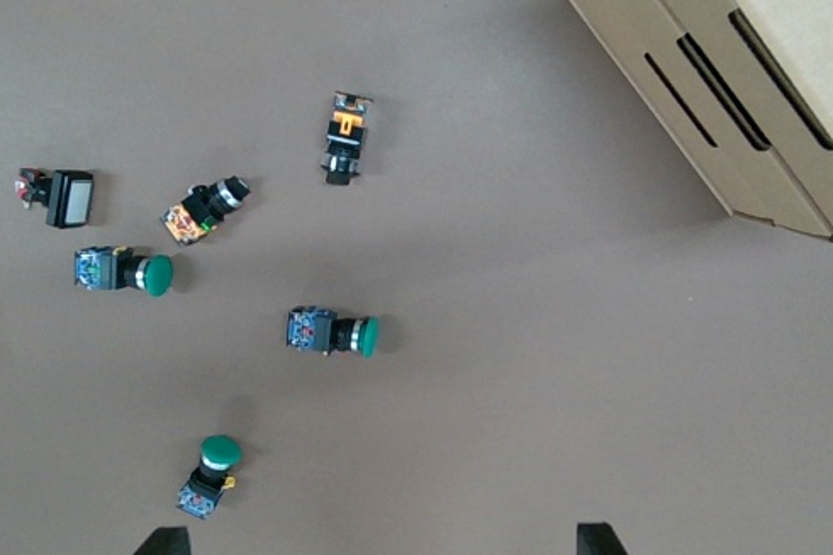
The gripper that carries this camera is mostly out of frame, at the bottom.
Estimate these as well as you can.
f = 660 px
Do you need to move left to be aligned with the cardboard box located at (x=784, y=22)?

no

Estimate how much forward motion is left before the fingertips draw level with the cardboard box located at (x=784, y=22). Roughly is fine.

Still 17cm.

